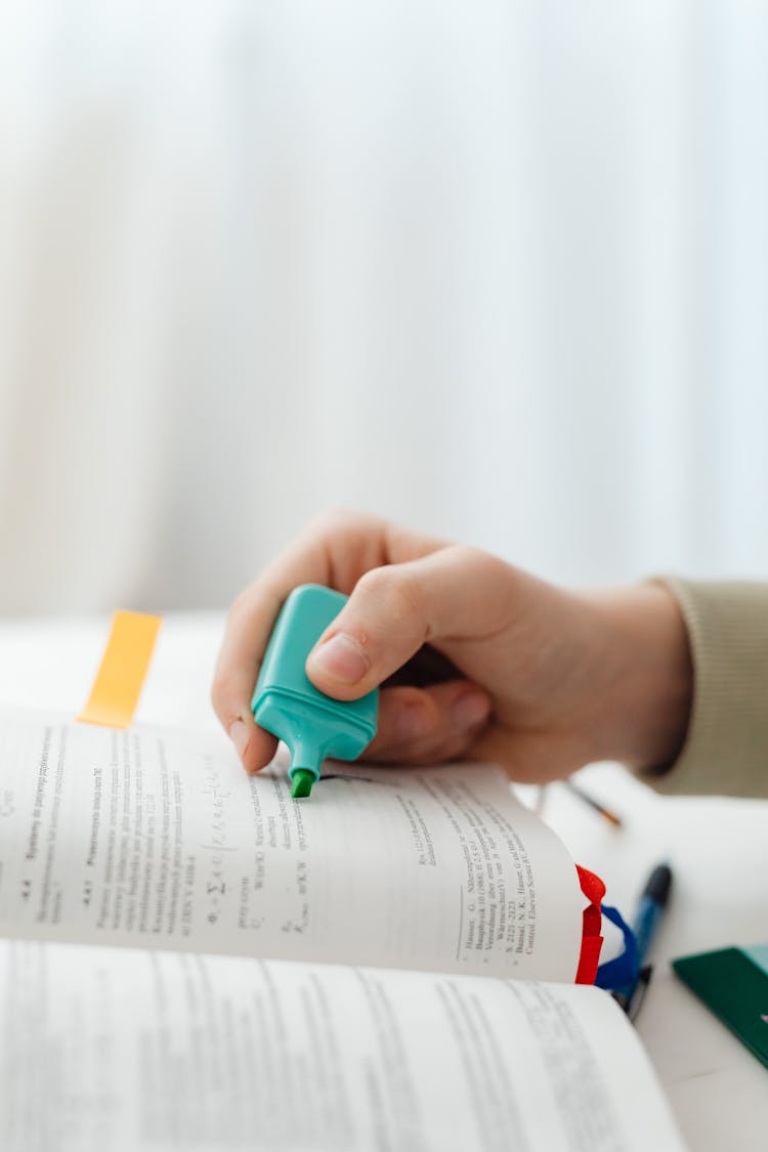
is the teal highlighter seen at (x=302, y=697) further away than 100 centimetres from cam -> no
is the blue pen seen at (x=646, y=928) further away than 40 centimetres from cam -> yes
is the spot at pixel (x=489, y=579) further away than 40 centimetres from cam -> yes
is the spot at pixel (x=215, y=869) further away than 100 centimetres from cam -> no
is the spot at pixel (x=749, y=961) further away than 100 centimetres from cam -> no
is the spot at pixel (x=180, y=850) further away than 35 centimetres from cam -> yes
